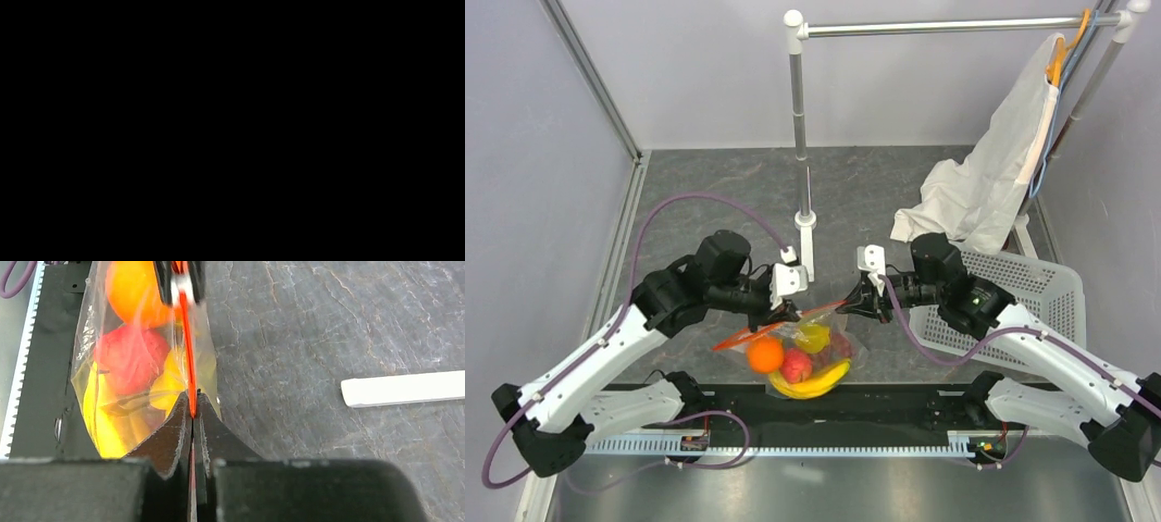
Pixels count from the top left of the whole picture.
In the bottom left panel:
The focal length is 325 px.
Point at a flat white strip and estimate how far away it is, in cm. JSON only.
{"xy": [402, 390], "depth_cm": 35.8}
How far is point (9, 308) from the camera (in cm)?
43.2
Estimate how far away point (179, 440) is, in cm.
9.2
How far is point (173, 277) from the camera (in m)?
0.145
